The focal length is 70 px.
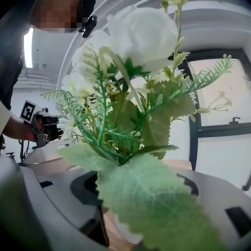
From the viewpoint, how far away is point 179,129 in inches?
25.40

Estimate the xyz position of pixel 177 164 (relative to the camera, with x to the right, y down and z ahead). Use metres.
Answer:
(0.306, 0.240, 0.350)

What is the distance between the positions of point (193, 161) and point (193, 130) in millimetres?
314

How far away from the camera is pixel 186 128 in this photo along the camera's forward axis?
0.60 meters

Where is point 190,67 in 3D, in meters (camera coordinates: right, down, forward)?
(0.643, -0.601, 0.473)

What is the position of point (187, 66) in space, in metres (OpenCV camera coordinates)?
(0.596, -0.609, 0.473)

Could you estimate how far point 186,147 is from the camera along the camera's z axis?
58.8 centimetres

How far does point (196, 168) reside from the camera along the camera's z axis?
1.604 feet

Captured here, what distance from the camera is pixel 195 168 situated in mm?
493

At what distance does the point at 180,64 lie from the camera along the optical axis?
1.659ft

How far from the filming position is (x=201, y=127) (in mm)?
465

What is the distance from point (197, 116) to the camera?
18.92 inches

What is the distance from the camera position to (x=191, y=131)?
519mm
